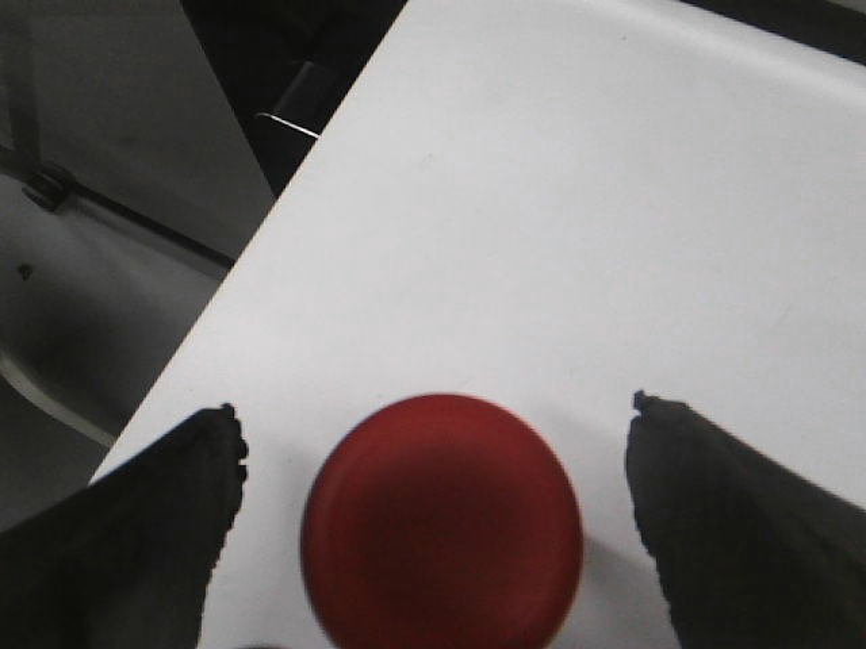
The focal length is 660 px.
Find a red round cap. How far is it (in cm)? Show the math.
Location: (443, 519)
Opposite edges: (303, 521), (581, 521)
Size in the image = 581 - 303 = 278 px
Actual size: about 3.9 cm
Depth = focal length * actual size / size in the image = 660 * 3.9 / 278 = 9.3 cm
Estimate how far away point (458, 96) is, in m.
0.21
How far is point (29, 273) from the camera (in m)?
0.98
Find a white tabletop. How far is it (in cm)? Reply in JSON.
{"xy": [568, 244], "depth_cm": 19.0}
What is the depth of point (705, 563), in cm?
9.1
